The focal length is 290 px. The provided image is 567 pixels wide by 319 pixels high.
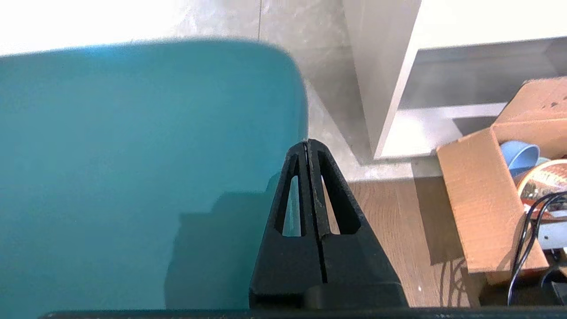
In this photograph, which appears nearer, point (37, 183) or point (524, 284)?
point (37, 183)

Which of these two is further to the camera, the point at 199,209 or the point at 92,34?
the point at 92,34

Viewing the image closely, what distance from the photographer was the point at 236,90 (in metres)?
0.211

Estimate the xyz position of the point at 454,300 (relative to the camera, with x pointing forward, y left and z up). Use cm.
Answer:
(64.7, -38.8, -32.8)

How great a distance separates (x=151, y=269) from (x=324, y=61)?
1.084 metres

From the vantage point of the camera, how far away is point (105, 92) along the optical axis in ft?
0.732

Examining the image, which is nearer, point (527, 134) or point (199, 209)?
point (199, 209)

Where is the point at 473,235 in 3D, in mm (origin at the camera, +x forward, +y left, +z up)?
(578, -386, -159)

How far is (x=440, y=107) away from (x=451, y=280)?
46.4 centimetres

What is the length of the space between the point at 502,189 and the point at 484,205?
4.6cm

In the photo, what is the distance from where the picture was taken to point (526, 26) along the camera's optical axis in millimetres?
439

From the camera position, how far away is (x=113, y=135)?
8.06 inches

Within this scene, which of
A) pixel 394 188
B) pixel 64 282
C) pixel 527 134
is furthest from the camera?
pixel 394 188

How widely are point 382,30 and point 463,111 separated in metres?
0.373

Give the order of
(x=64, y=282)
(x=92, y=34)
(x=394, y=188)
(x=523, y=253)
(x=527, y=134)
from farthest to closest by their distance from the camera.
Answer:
(x=92, y=34)
(x=394, y=188)
(x=527, y=134)
(x=523, y=253)
(x=64, y=282)

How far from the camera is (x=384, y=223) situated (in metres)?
0.765

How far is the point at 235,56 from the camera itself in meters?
0.226

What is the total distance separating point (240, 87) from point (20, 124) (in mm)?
177

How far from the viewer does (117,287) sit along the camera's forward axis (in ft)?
0.507

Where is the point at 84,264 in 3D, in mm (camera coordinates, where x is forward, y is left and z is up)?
(164, 119, -62)

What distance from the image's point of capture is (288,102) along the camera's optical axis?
202mm

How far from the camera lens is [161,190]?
0.180 metres

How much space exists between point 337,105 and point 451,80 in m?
0.355
